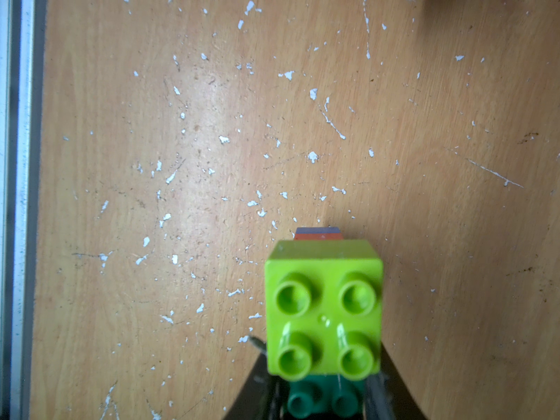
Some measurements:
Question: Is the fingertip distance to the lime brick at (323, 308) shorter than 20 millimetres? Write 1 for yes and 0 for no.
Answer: 0

